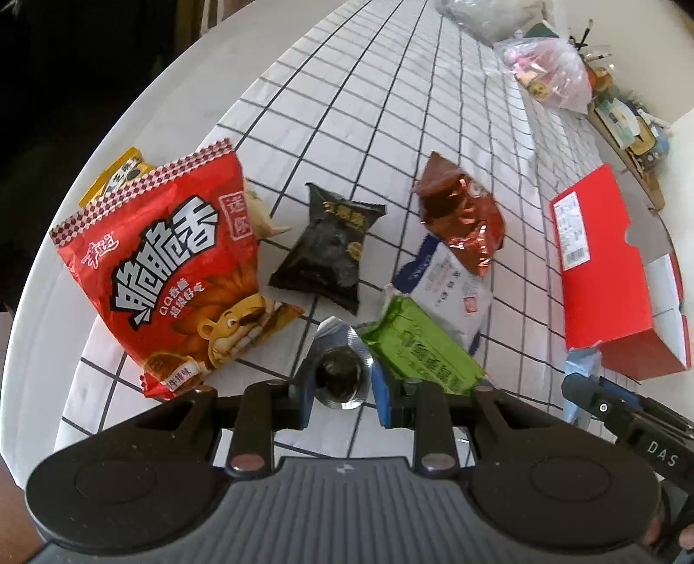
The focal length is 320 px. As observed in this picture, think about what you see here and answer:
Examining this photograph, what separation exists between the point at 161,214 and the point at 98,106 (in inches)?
19.07

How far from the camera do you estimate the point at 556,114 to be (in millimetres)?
517

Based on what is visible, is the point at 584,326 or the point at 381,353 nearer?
the point at 381,353

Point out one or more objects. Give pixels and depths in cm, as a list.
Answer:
- small silver foil-wrapped round snack [340,373]: 14.7 cm

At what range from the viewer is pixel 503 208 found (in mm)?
307

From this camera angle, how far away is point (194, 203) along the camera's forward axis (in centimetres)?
12.5

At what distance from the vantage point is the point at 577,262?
294 millimetres

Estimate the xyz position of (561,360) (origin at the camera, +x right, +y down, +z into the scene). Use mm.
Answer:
(223, 74, 272)

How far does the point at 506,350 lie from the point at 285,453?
193 mm

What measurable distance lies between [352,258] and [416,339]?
0.207ft

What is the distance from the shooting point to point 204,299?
5.35 inches

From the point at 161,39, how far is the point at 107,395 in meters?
0.637

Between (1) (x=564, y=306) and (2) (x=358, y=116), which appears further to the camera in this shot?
(1) (x=564, y=306)

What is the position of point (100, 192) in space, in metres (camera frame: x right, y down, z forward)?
(-0.150, -0.059, 0.152)

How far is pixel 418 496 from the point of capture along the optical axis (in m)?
0.050

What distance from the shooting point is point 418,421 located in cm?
7.6

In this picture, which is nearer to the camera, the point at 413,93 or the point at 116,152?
the point at 116,152

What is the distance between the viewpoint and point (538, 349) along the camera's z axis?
0.859 ft
